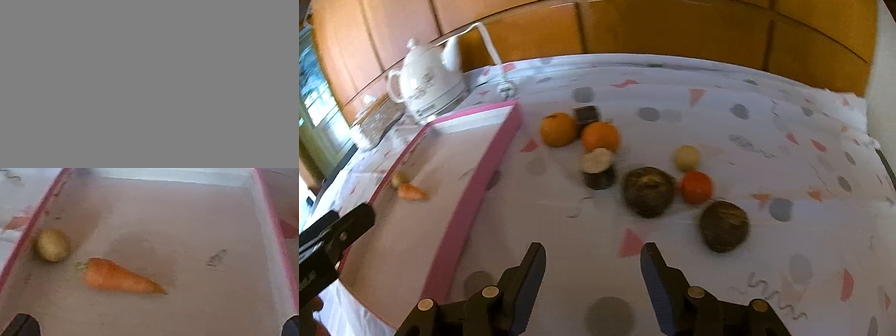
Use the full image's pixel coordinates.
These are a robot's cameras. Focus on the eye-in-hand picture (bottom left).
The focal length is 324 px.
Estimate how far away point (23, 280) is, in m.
0.220
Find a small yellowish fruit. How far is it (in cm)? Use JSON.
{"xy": [52, 245], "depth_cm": 22.6}
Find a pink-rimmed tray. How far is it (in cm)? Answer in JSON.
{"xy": [278, 248], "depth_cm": 22.6}
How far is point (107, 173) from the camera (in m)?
0.330
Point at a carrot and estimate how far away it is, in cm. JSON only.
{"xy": [122, 277], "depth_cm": 21.2}
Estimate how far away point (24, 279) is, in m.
0.220
